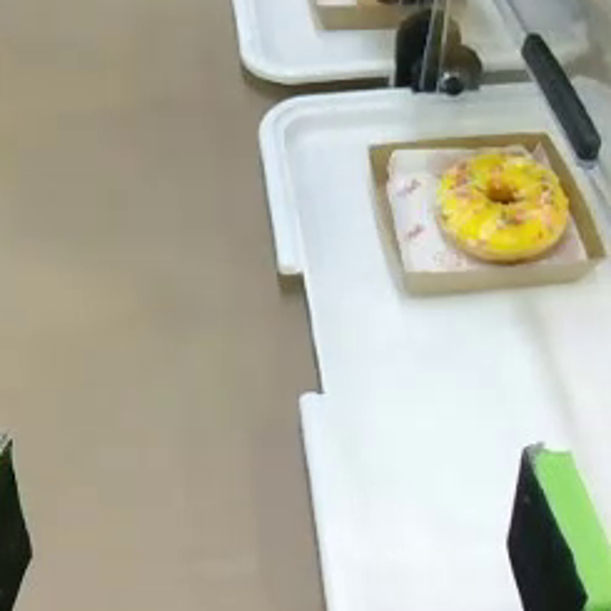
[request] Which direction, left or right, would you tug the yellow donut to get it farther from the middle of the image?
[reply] right
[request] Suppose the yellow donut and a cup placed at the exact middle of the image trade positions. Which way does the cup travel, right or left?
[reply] right
